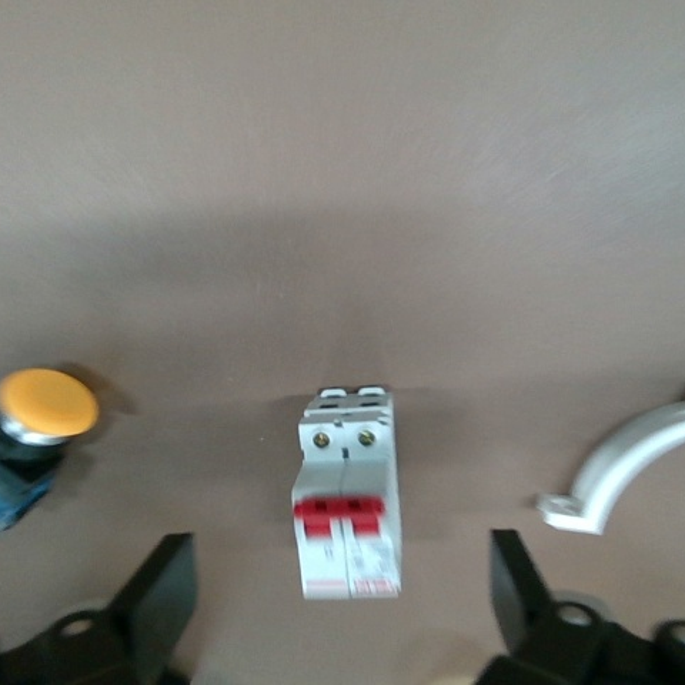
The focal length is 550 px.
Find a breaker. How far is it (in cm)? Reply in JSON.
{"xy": [344, 491], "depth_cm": 20.3}
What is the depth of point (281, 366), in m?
0.26
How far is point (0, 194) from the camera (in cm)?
24.7
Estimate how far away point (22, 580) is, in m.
0.30
